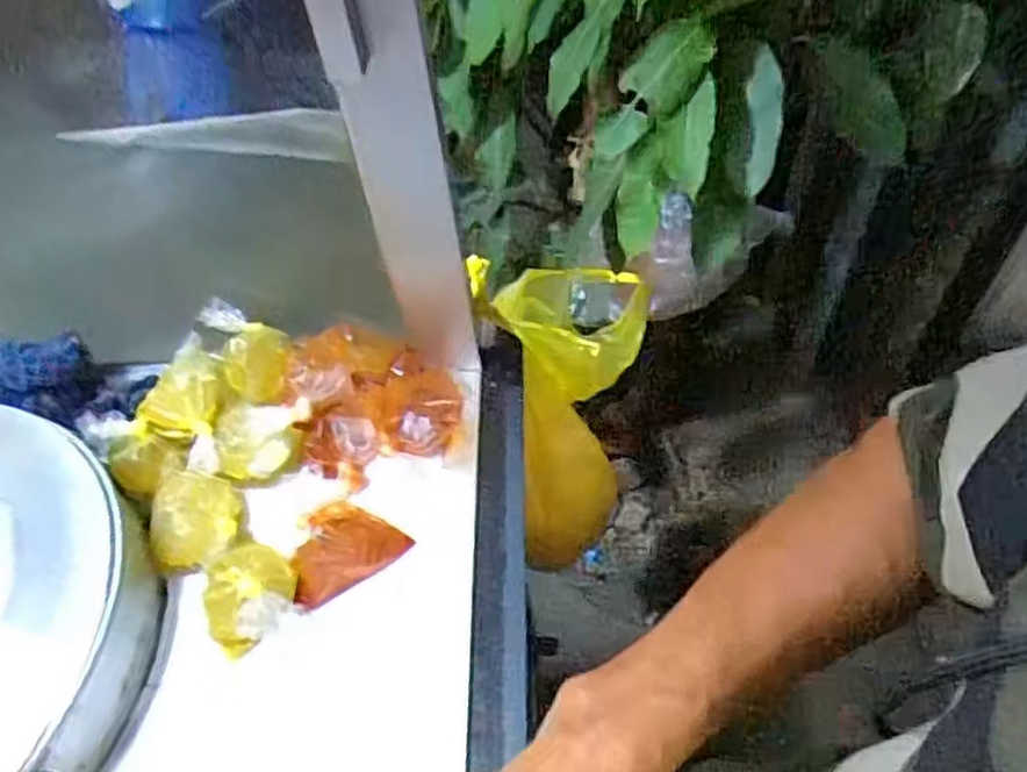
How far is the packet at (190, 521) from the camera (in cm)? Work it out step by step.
Edges: (186, 469), (186, 573)
Actual size ≈ 7.3 cm
Size in pixels = 573 - 469 = 104 px
Focal length ≈ 810 px
Depth = focal length * actual size / size in pixels = 810 * 7.3 / 104 = 56.9 cm
